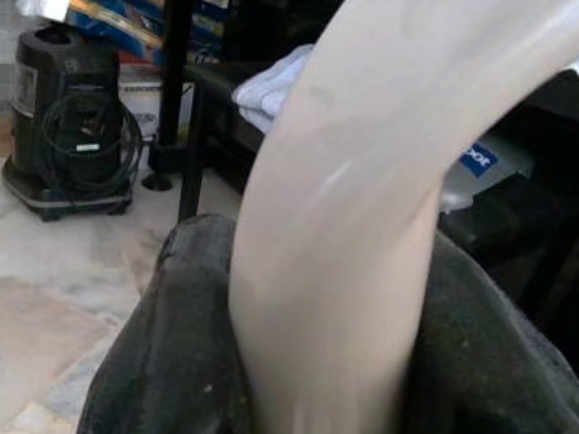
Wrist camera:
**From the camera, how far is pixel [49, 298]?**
I'd say 108.4 centimetres.

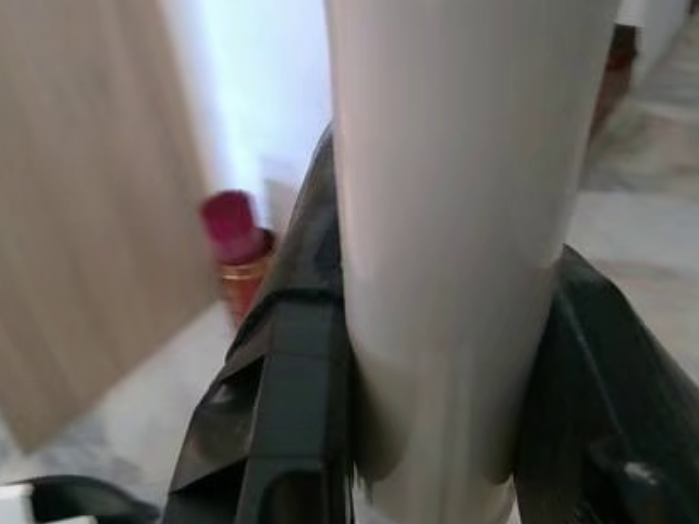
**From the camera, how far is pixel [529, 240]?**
I'd say 6.0 centimetres.

